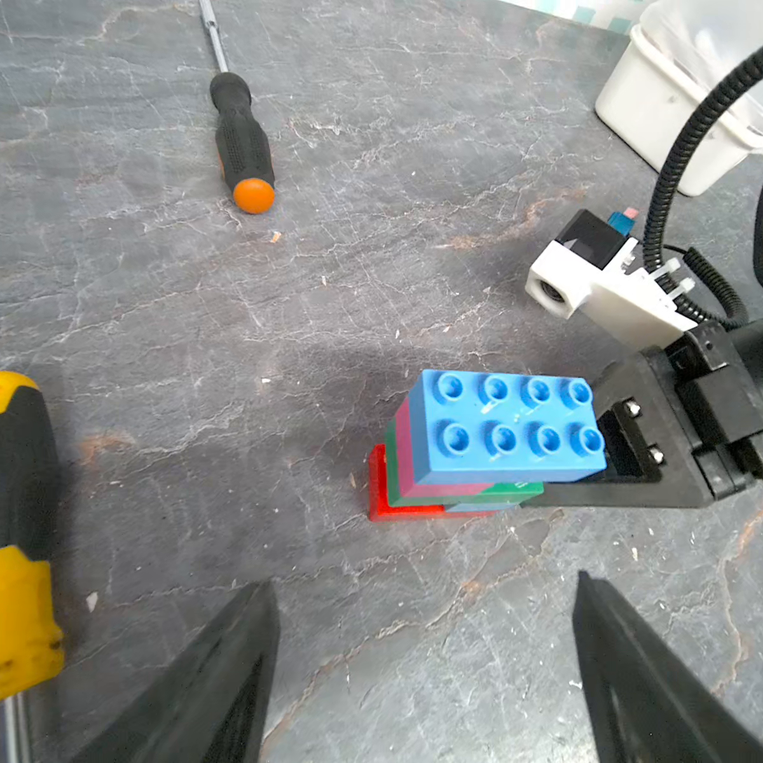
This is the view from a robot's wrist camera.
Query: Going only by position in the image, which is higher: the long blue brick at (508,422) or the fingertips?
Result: The long blue brick at (508,422).
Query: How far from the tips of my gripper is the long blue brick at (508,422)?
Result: 6.4 cm.
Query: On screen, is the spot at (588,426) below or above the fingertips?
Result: Above.
